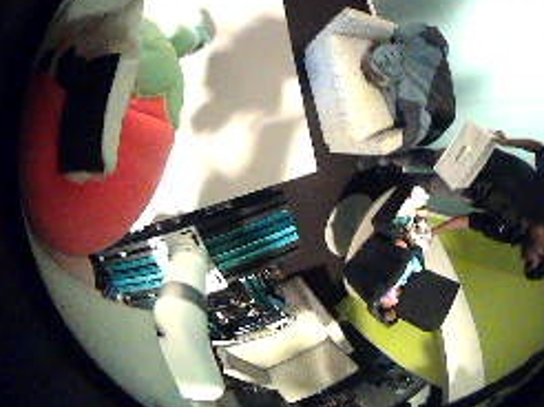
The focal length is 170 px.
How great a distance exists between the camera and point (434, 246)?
1.160 m

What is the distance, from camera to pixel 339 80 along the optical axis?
0.656m

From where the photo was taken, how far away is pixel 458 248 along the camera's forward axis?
1.015 meters

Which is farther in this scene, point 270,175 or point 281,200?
point 281,200

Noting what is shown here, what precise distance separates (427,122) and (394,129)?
226 mm

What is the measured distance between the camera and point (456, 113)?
2.202 feet

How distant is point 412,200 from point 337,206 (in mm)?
659

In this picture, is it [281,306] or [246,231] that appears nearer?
[246,231]

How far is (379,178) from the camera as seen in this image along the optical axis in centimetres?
143.2

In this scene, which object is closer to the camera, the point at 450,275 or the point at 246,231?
the point at 246,231

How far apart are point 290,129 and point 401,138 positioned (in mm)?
738

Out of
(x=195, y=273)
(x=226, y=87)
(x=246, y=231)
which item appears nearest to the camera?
(x=226, y=87)

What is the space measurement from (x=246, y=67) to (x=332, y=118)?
77.5 cm

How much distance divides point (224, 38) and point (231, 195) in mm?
342

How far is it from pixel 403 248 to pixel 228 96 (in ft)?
3.039

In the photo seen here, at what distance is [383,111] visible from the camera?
2.453 ft

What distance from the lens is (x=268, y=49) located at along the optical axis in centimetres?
27.5

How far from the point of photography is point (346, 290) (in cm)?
171.6

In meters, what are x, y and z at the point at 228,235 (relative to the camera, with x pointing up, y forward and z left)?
(-0.081, 0.428, 0.108)

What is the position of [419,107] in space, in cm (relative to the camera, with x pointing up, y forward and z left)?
(53.1, 59.8, -84.8)

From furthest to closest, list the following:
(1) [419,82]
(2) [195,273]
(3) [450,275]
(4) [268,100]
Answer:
(3) [450,275] → (1) [419,82] → (2) [195,273] → (4) [268,100]

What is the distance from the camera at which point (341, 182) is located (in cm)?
131.6

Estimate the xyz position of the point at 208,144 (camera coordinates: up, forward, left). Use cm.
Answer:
(10.8, 31.7, 13.0)
